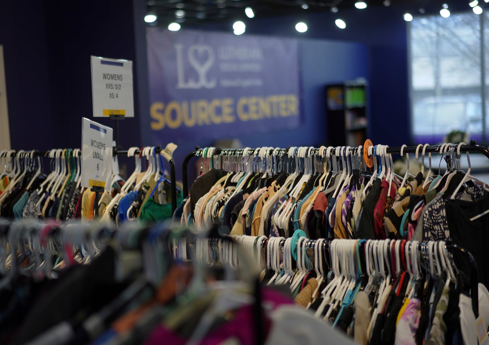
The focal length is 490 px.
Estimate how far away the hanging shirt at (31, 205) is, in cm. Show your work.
Endpoints: (35, 190), (33, 218)
Actual span ≈ 16.0 cm
Apparent span = √((35 - 33)² + (218 - 190)²) = 28 px
Distance from the camera = focal length × actual span / apparent span = 490 × 16.0 / 28 = 280.0 cm
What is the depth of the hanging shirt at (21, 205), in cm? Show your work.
Endpoints: (25, 191), (16, 219)
Actual span ≈ 16.9 cm
Apparent span = √((25 - 16)² + (219 - 191)²) = 29 px
Distance from the camera = focal length × actual span / apparent span = 490 × 16.9 / 29 = 285.6 cm
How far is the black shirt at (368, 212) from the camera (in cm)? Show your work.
Endpoints: (377, 178), (370, 239)
Actual span ≈ 24.9 cm
Apparent span = √((377 - 370)² + (239 - 178)²) = 61 px
Distance from the camera = focal length × actual span / apparent span = 490 × 24.9 / 61 = 200.0 cm
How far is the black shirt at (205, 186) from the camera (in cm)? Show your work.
Endpoints: (226, 171), (192, 218)
Actual span ≈ 30.3 cm
Apparent span = √((226 - 192)² + (218 - 171)²) = 58 px
Distance from the camera = focal length × actual span / apparent span = 490 × 30.3 / 58 = 256.0 cm
